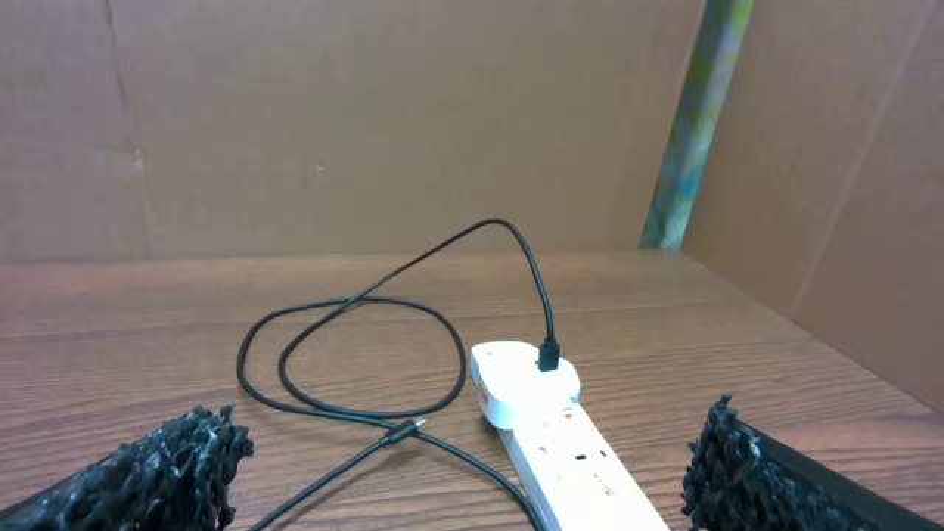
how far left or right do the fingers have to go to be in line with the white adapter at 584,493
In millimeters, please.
right 68
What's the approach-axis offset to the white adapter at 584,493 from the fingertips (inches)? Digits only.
5.0
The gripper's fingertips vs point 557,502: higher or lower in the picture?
higher
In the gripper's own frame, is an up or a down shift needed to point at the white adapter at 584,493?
down
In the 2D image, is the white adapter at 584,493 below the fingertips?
yes
